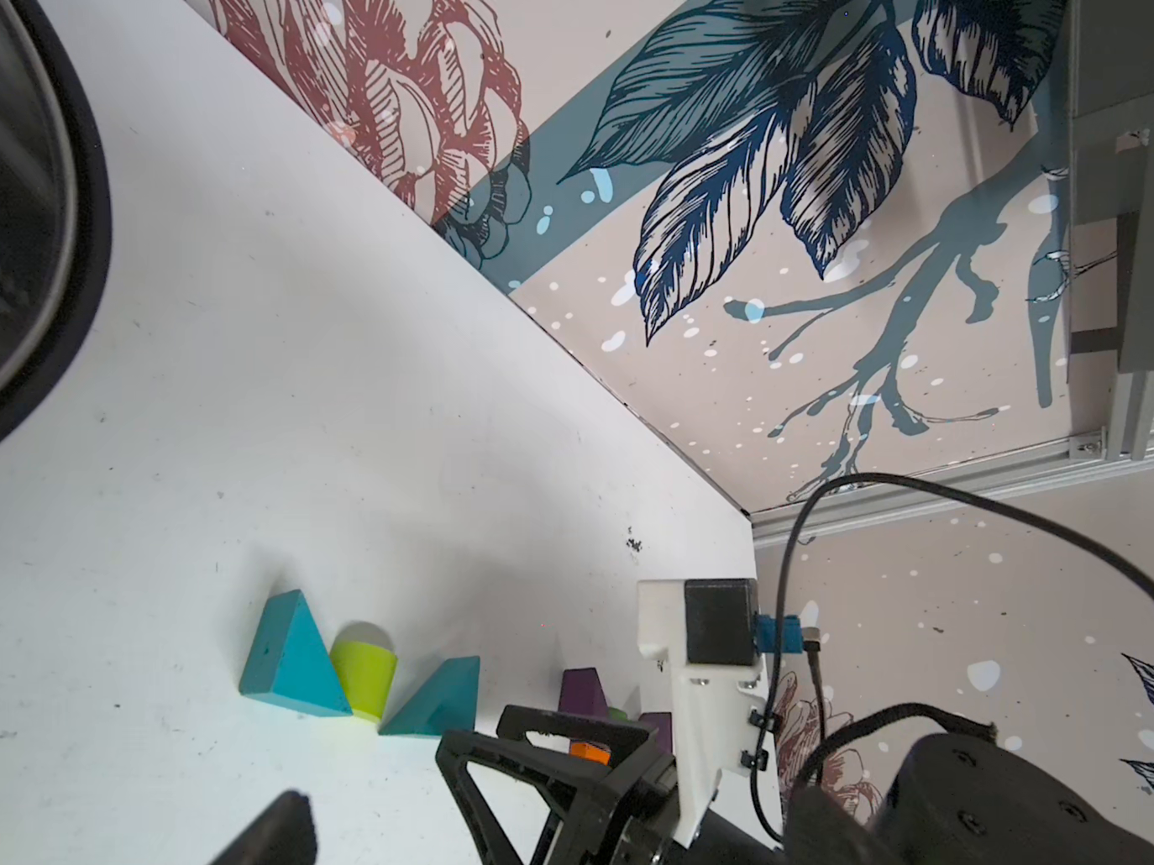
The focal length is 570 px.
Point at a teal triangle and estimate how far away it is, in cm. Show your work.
Position in the image: (291, 677)
Opposite edges: (240, 684), (325, 649)
Span in pixels = sqrt((325 - 240)**2 + (684 - 649)**2) = 92 px
Physical span ~ 3.7 cm
Distance = focal length * physical span / span in pixels = 570 * 3.7 / 92 = 22.9 cm
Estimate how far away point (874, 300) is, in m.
0.52
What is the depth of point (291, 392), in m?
0.29
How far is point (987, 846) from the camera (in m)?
0.15
